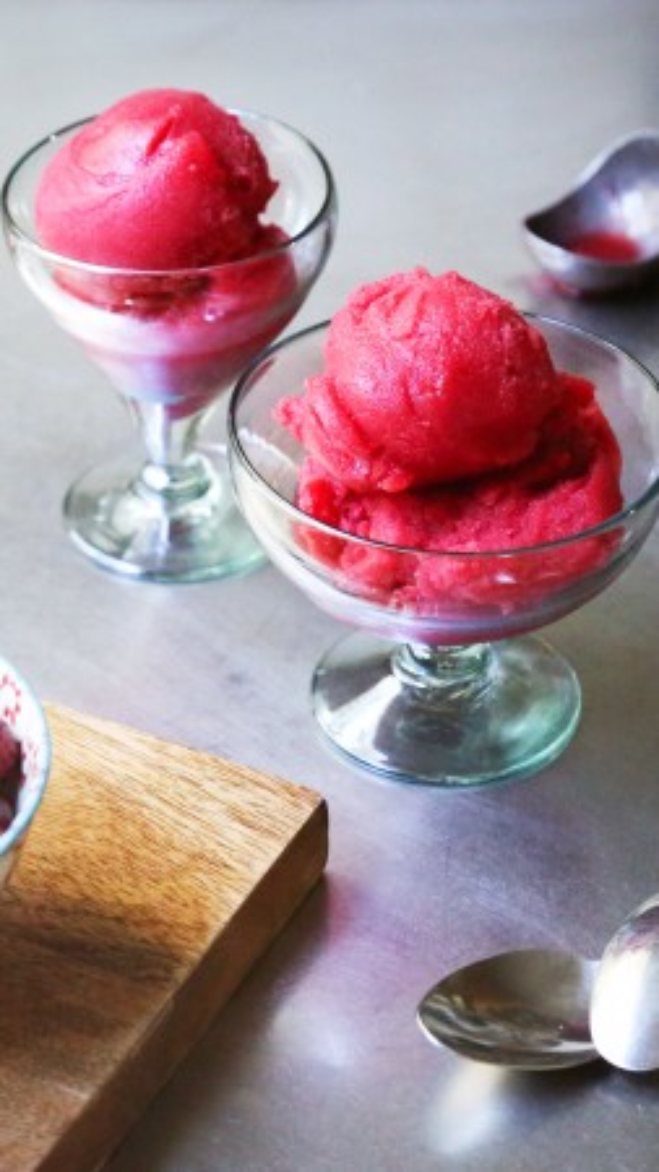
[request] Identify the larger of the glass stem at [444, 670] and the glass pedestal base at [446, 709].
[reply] The glass pedestal base
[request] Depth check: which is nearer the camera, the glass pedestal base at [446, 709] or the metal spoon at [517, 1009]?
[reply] The metal spoon
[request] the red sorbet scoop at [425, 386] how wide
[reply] 64 mm
